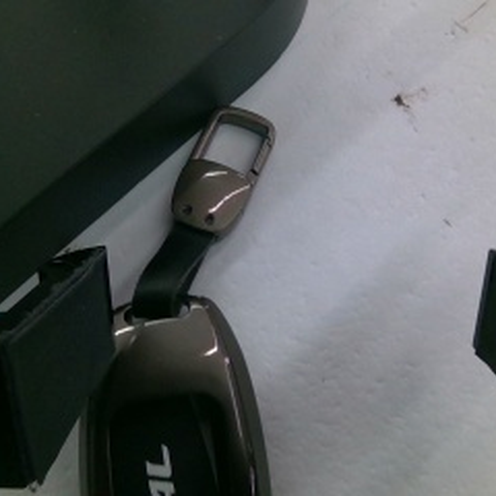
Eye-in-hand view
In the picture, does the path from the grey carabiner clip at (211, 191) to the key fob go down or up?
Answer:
down
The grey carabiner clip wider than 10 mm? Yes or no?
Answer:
yes
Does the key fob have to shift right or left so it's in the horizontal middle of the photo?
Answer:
right
